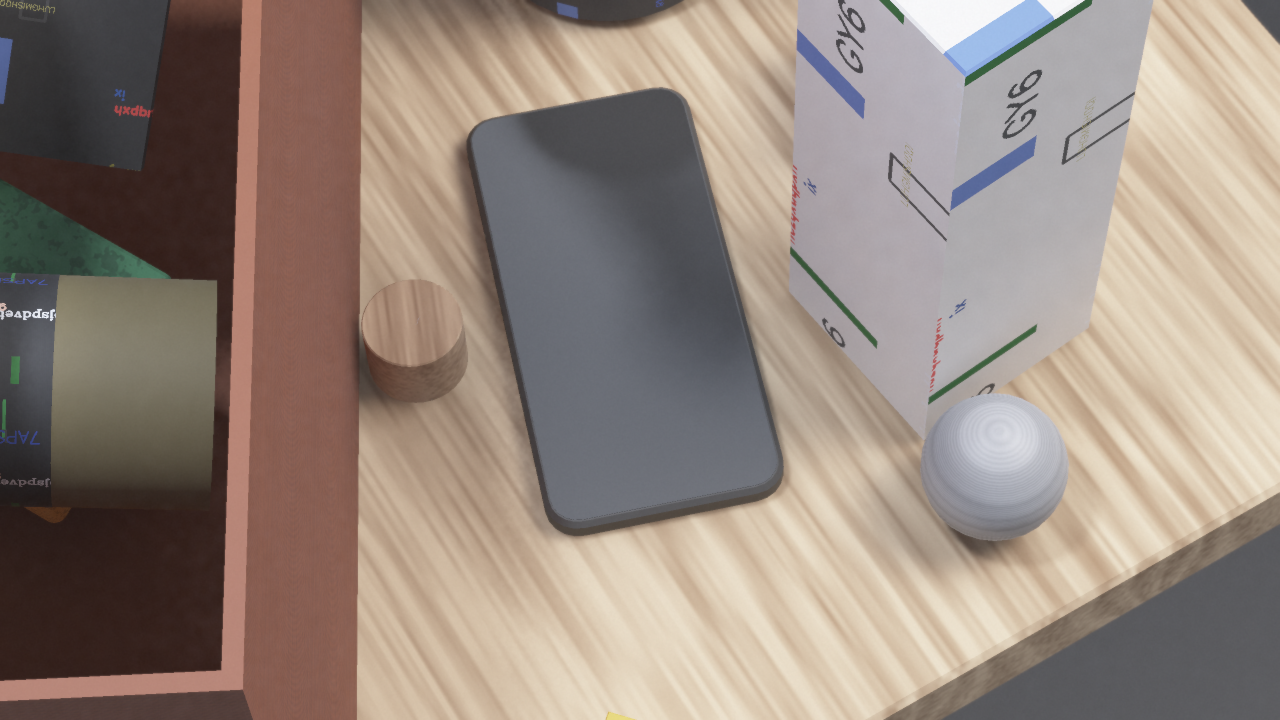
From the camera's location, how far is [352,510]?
0.89 meters

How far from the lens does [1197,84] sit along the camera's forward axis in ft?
3.21

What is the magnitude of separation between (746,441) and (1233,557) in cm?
85.1

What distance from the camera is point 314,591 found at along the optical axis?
78.3 centimetres

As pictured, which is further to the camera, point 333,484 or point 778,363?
point 778,363

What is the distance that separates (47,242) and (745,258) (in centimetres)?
22.8

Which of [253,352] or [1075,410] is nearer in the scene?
[253,352]

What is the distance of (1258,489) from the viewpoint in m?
0.91

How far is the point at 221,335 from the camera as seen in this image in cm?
93.7

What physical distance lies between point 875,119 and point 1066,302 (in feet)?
0.40

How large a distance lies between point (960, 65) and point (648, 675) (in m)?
0.22

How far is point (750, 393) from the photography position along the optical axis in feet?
3.00

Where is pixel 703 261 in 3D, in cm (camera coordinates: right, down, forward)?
(2.0, -3.0, 93.9)

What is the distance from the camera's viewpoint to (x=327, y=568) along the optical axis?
816 mm

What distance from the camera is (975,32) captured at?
0.76m

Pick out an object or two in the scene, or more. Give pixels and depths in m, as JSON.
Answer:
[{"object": "cylinder", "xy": [415, 340], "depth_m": 0.911}, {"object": "ball", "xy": [994, 467], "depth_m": 0.865}]

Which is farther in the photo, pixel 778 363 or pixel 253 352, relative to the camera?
pixel 778 363

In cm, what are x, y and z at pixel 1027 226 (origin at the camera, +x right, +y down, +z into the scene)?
(10.7, -3.7, 84.5)
